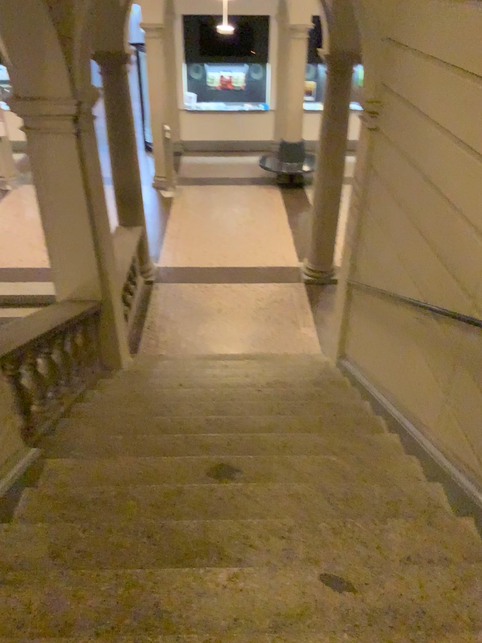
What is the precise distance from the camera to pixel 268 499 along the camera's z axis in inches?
106

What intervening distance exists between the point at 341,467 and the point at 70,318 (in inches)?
88.5

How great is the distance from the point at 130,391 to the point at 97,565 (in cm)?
246

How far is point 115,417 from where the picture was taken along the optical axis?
3.99 metres

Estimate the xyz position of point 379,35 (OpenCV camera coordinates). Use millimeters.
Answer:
(1030, -2067, 3955)

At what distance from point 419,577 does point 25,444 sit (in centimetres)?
208

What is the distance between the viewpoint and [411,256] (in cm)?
332

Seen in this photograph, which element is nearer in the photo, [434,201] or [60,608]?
[60,608]

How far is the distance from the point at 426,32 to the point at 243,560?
9.68 feet

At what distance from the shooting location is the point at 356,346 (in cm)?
473

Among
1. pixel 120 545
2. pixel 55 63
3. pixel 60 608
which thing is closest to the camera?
pixel 60 608

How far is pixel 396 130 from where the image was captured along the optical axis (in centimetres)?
358

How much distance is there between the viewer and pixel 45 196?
4.38 m

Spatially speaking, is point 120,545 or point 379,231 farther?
point 379,231

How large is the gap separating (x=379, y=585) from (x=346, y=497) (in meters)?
0.67

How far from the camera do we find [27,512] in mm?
2590

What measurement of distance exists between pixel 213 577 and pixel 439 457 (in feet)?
4.64

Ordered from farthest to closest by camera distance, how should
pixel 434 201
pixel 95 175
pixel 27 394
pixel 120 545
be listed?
pixel 95 175 > pixel 27 394 > pixel 434 201 > pixel 120 545

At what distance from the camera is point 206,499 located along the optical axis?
2.68 meters

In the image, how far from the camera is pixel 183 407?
4.21 m

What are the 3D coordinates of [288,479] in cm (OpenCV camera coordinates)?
(27, 90, 292)

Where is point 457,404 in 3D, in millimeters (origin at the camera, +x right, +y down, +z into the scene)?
(1076, 445, 2650)
